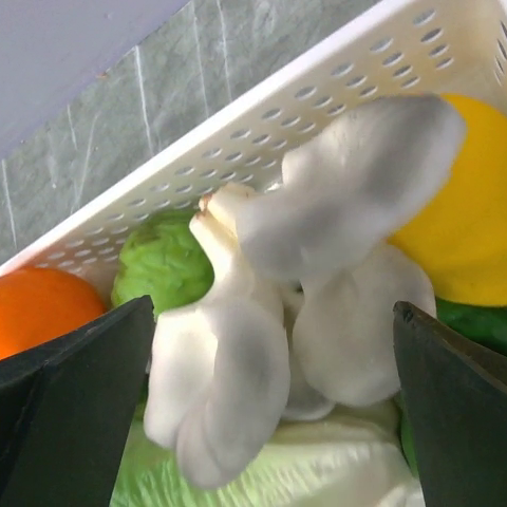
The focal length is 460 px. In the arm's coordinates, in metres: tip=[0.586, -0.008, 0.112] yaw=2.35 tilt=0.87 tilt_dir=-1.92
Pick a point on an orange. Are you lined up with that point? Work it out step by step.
Orange: pixel (38, 301)
Spot straight below the gripper: (270, 308)
Offset right in the picture ≈ -0.112 m
Offset up in the picture ≈ -0.008 m
Picture right, in the arm's axes = (cos(yaw), sin(yaw)) = (cos(2.35), sin(2.35)) = (-0.703, 0.711)
Picture up, in the arm's axes = (-sin(yaw), cos(yaw)) = (-0.711, -0.703)
Move = offset right · picture right + offset up · picture up = -0.112 · (-0.703, 0.711) + (-0.008) · (-0.711, -0.703) = (0.084, -0.074) m
Target = tip + move = (0.586, -0.008) + (0.084, -0.074) = (0.670, -0.082) m
Length of the move = √(0.084² + (-0.074)²) = 0.112 m
Lined up (within 0.02 m)? 0.112 ≥ 0.02, so no
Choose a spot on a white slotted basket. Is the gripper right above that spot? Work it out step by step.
White slotted basket: pixel (399, 36)
Spot straight below the gripper: (270, 308)
Offset right in the picture ≈ 0.033 m
Offset up in the picture ≈ 0.088 m
Picture right, in the arm's axes = (cos(yaw), sin(yaw)) = (cos(2.35), sin(2.35)) = (-0.703, 0.711)
Picture up, in the arm's axes = (-sin(yaw), cos(yaw)) = (-0.711, -0.703)
Move = offset right · picture right + offset up · picture up = 0.033 · (-0.703, 0.711) + 0.088 · (-0.711, -0.703) = (-0.086, -0.038) m
Target = tip + move = (0.586, -0.008) + (-0.086, -0.038) = (0.500, -0.046) m
Length of the move = √((-0.086)² + (-0.038)²) = 0.094 m
Lined up (within 0.02 m)? 0.094 ≥ 0.02, so no
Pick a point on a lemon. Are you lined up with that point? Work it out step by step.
Lemon: pixel (483, 237)
Spot straight below the gripper: (270, 308)
Offset right in the picture ≈ 0.060 m
Offset up in the picture ≈ 0.024 m
Picture right, in the arm's axes = (cos(yaw), sin(yaw)) = (cos(2.35), sin(2.35)) = (-0.703, 0.711)
Picture up, in the arm's axes = (-sin(yaw), cos(yaw)) = (-0.711, -0.703)
Move = offset right · picture right + offset up · picture up = 0.060 · (-0.703, 0.711) + 0.024 · (-0.711, -0.703) = (-0.059, 0.026) m
Target = tip + move = (0.586, -0.008) + (-0.059, 0.026) = (0.527, 0.018) m
Length of the move = √((-0.059)² + 0.026²) = 0.064 m
Lined up (within 0.02 m)? 0.064 ≥ 0.02, so no
